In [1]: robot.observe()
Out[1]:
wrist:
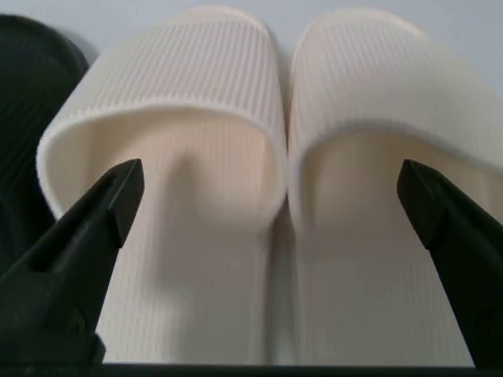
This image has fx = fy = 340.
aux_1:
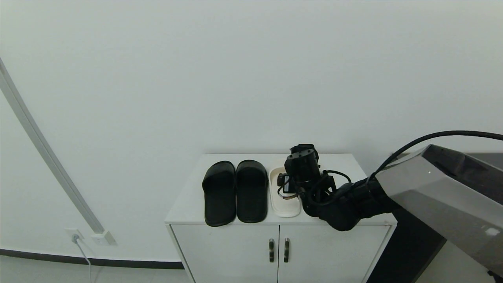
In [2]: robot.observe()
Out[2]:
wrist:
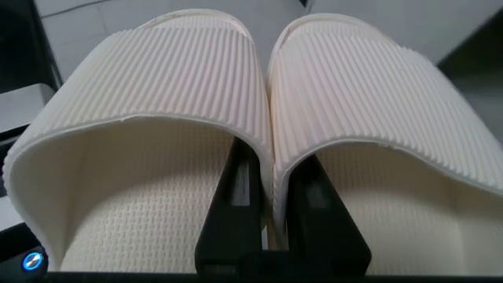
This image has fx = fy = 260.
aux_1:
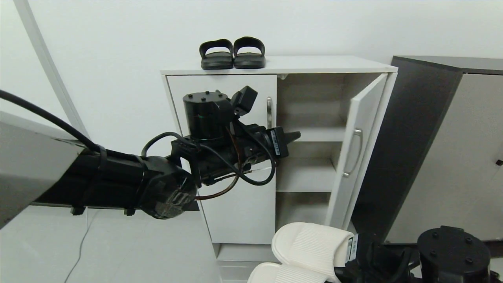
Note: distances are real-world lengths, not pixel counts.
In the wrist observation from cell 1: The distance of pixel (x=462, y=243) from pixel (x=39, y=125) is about 163 mm.
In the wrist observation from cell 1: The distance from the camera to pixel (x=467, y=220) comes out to 91 mm.
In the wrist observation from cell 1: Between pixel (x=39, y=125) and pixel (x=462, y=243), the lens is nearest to pixel (x=462, y=243).
